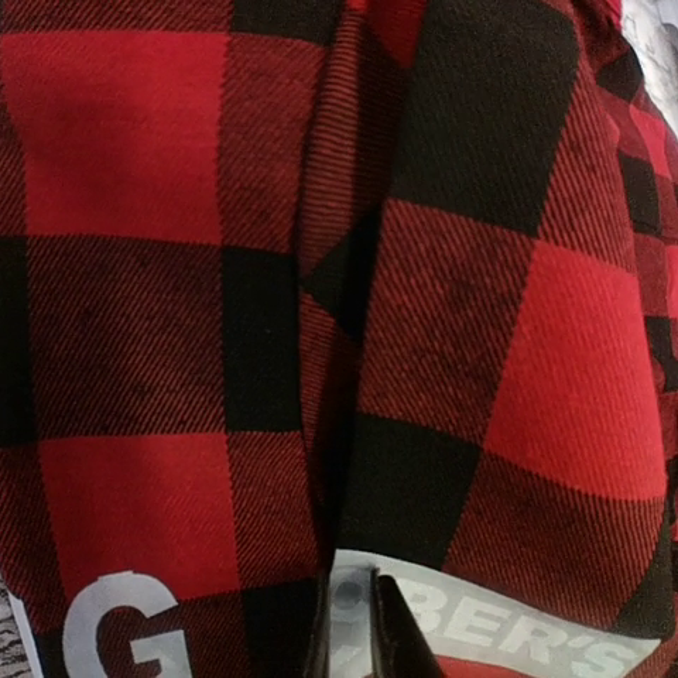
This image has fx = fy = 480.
Determine, in the wrist camera frame, whether the TCP must shift up or down to point straight at the check fabric at (x=215, y=403). Answer: To line up on the check fabric at (x=215, y=403), the camera view shows the gripper should go up.
The gripper must shift which way to line up with the check fabric at (x=215, y=403), left or right? Answer: Relative to the end effector, the check fabric at (x=215, y=403) falls on the left.
